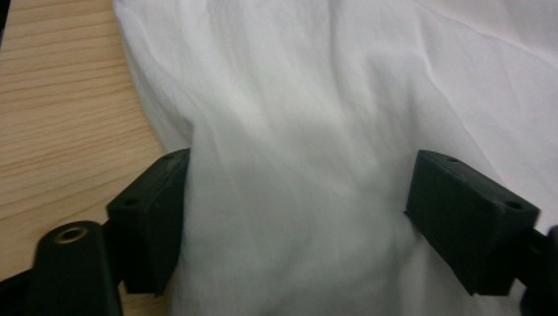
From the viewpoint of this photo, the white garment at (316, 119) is 131 millimeters away.
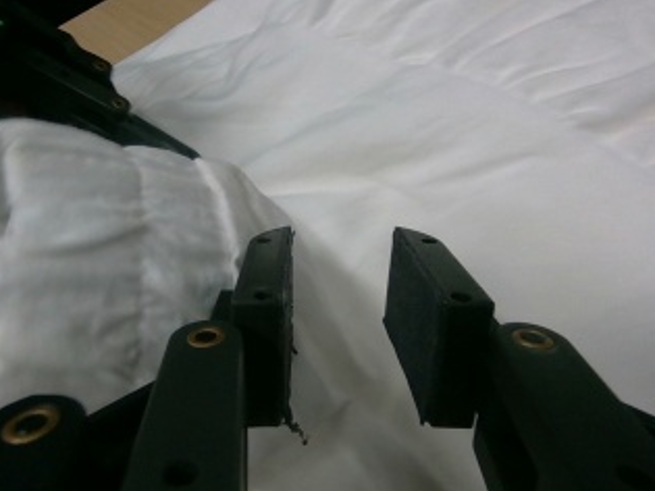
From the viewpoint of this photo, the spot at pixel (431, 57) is 279 millimeters away.
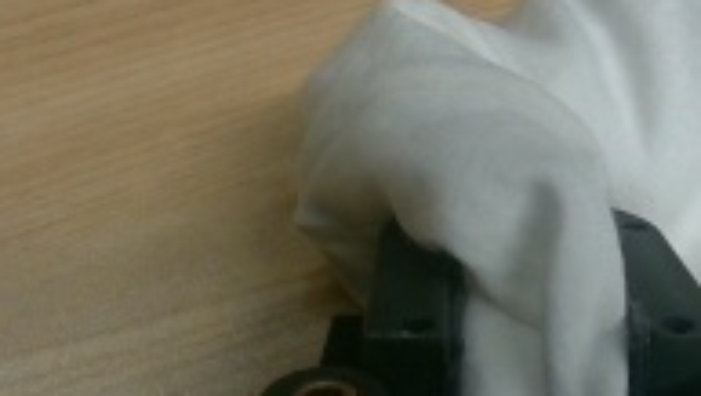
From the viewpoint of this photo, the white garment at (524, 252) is 82 millimeters away.
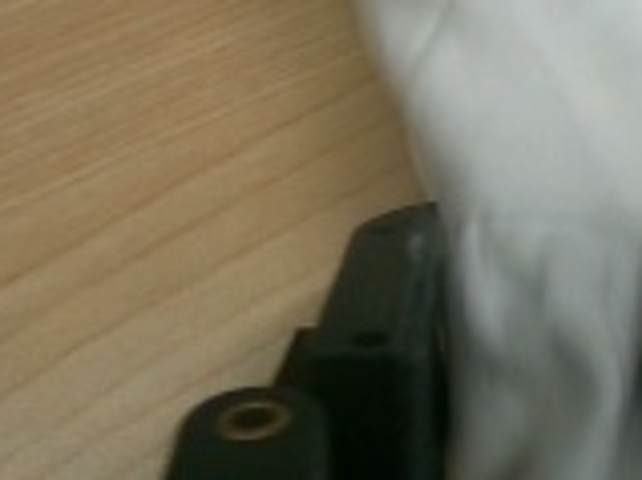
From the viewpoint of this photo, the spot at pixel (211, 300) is 124 millimeters away.
